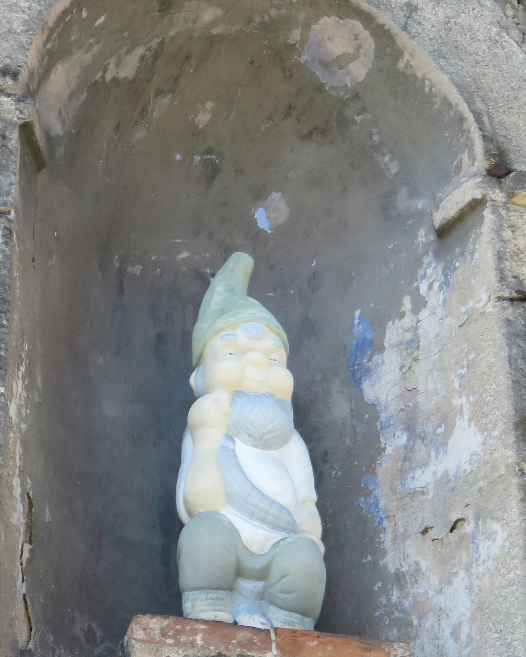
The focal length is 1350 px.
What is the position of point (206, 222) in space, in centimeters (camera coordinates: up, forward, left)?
(35, 448, 19)

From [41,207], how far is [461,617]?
1.64 m

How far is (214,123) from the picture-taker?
4.47 m

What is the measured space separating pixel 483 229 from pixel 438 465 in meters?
0.66

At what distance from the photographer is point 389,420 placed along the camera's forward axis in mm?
3891

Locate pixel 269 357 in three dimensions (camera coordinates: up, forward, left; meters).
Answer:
(-0.08, 3.67, -0.02)

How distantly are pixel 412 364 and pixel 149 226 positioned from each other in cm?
106

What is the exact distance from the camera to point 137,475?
13.0 ft

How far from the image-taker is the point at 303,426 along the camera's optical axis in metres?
4.09

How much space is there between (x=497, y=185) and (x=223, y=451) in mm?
1082

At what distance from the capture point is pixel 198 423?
3.53 metres

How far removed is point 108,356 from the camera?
414cm

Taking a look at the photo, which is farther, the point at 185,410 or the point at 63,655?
the point at 185,410

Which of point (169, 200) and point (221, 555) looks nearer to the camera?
point (221, 555)

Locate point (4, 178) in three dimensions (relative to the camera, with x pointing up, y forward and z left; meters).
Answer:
(0.38, 3.43, 0.65)

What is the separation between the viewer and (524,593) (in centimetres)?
312

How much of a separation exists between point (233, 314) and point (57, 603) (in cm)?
91

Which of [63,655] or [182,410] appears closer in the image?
[63,655]

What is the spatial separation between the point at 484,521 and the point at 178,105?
1.80 meters

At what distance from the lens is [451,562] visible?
3445mm

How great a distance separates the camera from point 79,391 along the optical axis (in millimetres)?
3954
